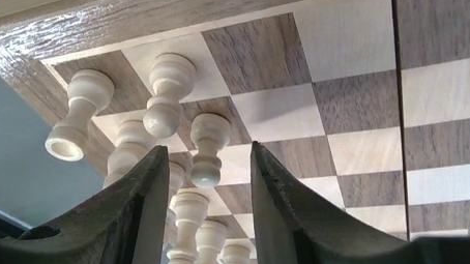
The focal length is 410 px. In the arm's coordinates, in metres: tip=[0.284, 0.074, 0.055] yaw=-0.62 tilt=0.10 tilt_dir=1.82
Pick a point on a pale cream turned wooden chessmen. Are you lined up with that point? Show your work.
Pale cream turned wooden chessmen: at (90, 90)
Going straight down, the gripper lands at: (210, 151)
Error right in the image ≈ -0.044 m
Error up in the image ≈ 0.018 m
Image right, in the arm's axes = (cos(yaw), sin(yaw)) = (cos(-0.62), sin(-0.62)) = (0.814, -0.581)
Image up, in the arm's axes = (-sin(yaw), cos(yaw)) = (0.581, 0.814)
Move = error right × image right + error up × image up = -0.044 × (0.814, -0.581) + 0.018 × (0.581, 0.814) = (-0.025, 0.040) m
Goal = tip + move = (0.284, 0.074) + (-0.025, 0.040) = (0.259, 0.114) m
Distance to move = √((-0.025)² + 0.040²) = 0.047 m
Lined up (within 0.02 m)? 0.047 ≥ 0.02, so no
